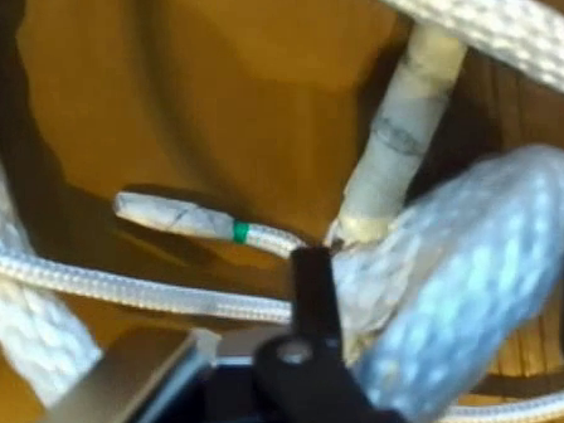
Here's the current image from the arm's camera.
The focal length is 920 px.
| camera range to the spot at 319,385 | 11.2 cm |
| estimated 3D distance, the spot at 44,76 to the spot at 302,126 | 6.1 cm |
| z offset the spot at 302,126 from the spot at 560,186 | 3.9 cm |
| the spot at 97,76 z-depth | 21.5 cm |
